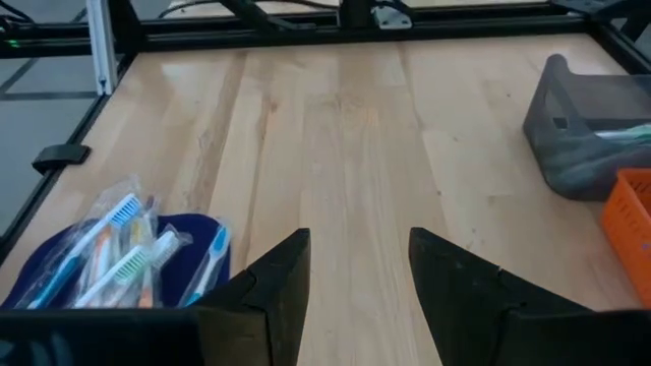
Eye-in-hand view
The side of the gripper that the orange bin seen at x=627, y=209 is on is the right.
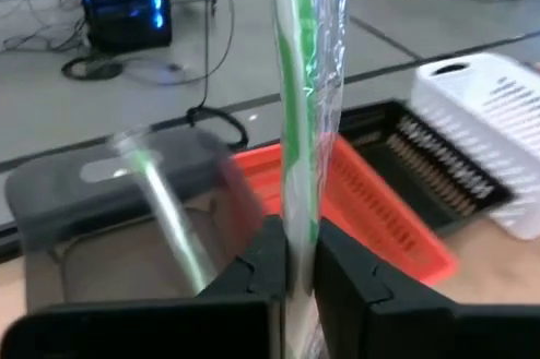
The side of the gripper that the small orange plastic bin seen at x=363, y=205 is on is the right.
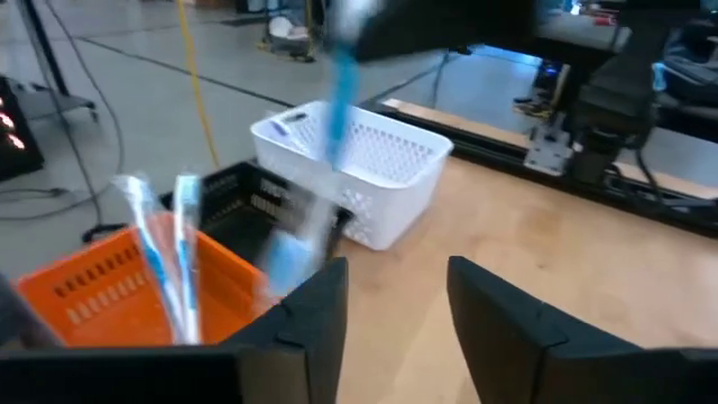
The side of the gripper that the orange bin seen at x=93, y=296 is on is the left.
